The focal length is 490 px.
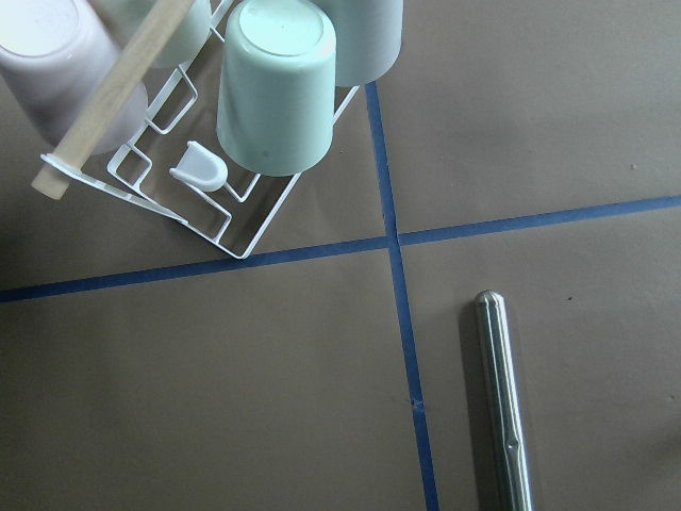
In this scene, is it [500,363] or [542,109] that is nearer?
[500,363]

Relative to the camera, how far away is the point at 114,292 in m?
0.397

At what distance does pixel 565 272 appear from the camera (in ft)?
1.319

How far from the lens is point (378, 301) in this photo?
39.9cm

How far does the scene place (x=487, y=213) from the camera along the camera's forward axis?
40.3 cm

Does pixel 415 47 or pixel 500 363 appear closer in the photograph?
pixel 500 363

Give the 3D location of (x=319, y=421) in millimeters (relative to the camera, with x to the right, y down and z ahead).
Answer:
(-17, 130, 395)

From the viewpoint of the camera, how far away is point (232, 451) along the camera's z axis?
0.393m

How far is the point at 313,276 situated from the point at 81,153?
204mm

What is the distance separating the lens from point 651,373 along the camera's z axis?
0.399m

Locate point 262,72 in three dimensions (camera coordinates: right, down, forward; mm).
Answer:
(-40, -93, 248)

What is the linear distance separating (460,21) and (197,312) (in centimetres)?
32.2

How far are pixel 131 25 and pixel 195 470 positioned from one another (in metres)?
0.320

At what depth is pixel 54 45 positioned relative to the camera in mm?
251

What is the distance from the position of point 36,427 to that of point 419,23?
1.476 ft

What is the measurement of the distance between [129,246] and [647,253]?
0.421 meters

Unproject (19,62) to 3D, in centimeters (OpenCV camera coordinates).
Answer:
(-16.1, -9.8, 24.7)

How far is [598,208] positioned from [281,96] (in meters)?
0.286

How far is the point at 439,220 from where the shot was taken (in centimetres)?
40.3

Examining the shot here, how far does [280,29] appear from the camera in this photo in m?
0.251
